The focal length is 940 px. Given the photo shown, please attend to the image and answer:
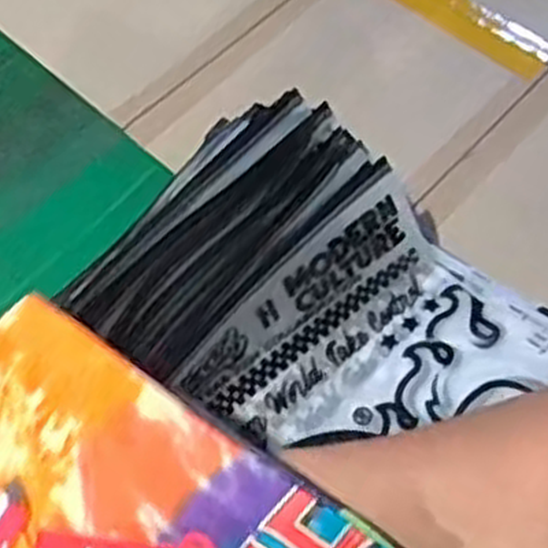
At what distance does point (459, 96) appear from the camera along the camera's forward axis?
0.774 meters

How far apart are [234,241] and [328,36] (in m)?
0.275

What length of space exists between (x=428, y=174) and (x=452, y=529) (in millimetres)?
359

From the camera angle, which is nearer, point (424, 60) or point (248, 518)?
point (248, 518)

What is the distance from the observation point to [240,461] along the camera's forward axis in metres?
0.444

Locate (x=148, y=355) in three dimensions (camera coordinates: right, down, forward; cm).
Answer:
(-7.8, 5.0, 60.1)

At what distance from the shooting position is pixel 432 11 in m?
0.814

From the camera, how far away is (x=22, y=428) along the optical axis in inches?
18.53

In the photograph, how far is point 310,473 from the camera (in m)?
0.475

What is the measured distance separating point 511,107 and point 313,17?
194 mm

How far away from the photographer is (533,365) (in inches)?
24.17

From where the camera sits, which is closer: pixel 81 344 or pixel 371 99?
pixel 81 344

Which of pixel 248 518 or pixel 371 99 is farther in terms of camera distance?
pixel 371 99

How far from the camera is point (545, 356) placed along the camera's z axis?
61.3 centimetres

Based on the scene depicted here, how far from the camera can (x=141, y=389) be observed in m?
0.461

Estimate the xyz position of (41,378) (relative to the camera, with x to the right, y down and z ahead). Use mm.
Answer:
(-115, 51, 480)

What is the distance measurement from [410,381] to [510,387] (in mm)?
64

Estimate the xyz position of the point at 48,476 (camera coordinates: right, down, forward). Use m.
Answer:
(-0.106, 0.094, 0.461)

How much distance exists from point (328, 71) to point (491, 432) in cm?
42.6

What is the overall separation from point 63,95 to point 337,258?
1.037ft

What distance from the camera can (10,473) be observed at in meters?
0.464
